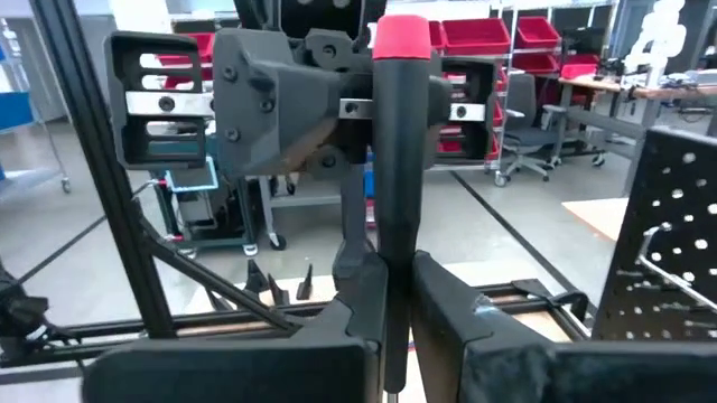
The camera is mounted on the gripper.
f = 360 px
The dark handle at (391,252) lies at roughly 0.10 meters from the camera.
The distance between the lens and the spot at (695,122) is 3.41 meters.
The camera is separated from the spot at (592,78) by 3.26 meters.
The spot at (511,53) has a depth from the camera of 3.40 meters.
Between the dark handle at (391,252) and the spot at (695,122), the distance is 4.66 meters.
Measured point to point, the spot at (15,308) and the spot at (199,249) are 2.16 meters apart.
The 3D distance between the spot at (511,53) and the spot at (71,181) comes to 4.92 meters.
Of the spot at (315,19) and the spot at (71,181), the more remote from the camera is the spot at (71,181).
